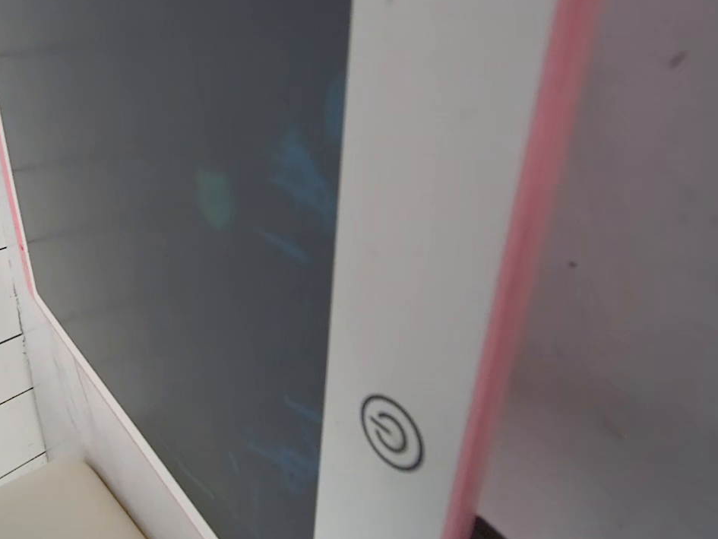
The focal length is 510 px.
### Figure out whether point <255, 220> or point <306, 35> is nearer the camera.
Point <306, 35>

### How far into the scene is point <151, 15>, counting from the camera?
110 mm

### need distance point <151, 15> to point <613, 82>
90 mm

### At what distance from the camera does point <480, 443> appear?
90 mm

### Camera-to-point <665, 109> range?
89 mm

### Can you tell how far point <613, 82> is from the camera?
90 mm

